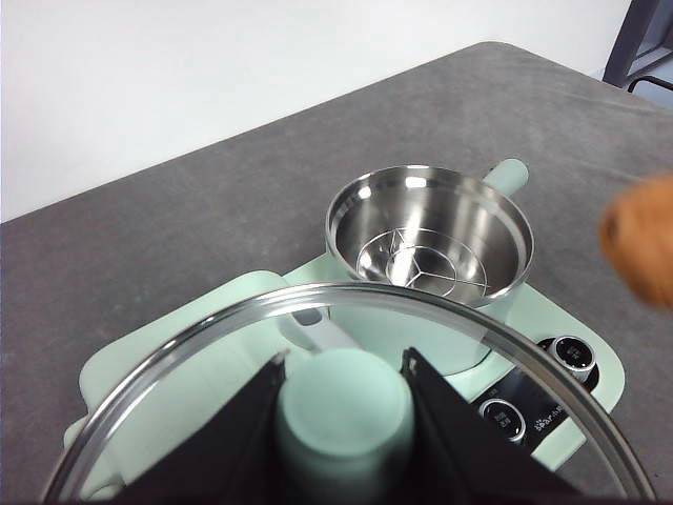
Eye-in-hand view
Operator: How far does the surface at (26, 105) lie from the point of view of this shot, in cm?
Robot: 51.3 cm
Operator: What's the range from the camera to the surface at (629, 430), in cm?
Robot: 40.1 cm
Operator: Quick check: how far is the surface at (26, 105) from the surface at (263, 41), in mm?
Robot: 298 mm
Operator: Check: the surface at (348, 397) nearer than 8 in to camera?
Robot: Yes
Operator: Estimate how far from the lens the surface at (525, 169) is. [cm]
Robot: 45.7 cm
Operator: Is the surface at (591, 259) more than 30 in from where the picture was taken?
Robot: No
